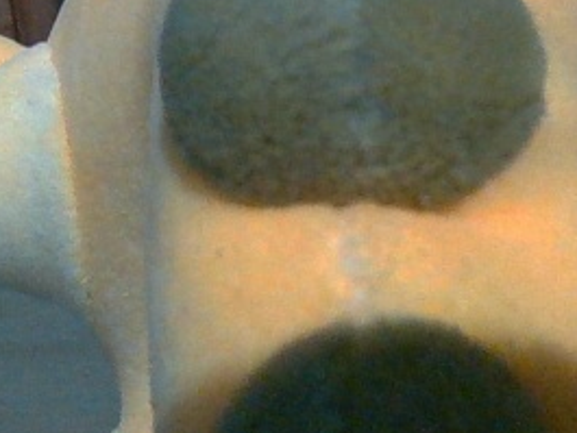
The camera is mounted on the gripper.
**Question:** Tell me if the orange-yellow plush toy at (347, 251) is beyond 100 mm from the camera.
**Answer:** nope

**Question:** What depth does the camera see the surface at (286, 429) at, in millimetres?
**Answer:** 66

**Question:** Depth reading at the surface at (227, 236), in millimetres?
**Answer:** 70

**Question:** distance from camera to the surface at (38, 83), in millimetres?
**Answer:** 129

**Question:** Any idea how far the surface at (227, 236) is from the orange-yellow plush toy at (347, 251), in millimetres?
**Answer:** 10

